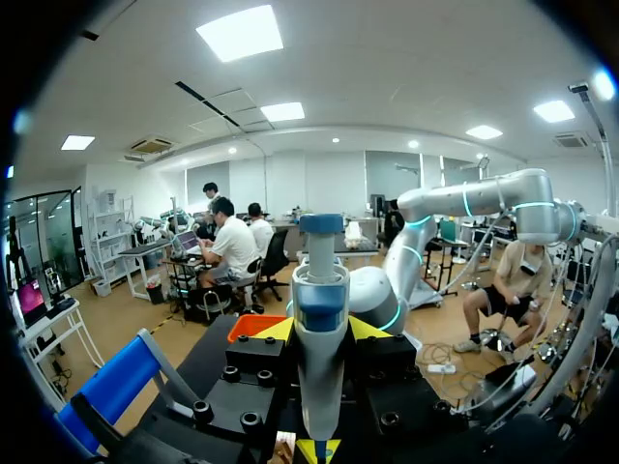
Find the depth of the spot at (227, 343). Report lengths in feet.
2.0

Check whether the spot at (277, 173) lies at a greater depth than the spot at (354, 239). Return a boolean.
true

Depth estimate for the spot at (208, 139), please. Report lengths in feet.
10.9

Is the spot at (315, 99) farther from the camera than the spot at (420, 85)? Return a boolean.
true

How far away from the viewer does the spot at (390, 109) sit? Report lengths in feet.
8.5

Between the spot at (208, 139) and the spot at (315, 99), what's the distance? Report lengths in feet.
7.9

